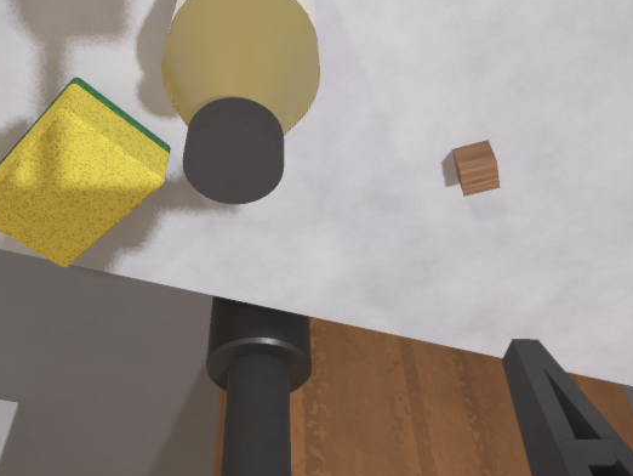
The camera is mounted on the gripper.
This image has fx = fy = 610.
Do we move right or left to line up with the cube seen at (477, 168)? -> right
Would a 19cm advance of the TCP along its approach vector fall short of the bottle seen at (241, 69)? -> no
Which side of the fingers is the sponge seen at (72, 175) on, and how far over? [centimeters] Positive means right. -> -10.2
